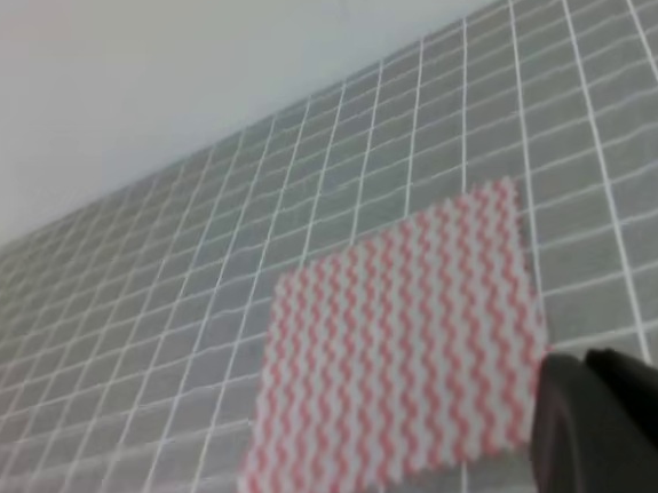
The point at 93,31 vs the point at 545,236: is the first one nearer the camera?
no
What distance separates the point at 568,326 from the camera?
37.9 centimetres
Of the point at 267,50 and the point at 4,198, which sits deeper in the scene?
the point at 4,198
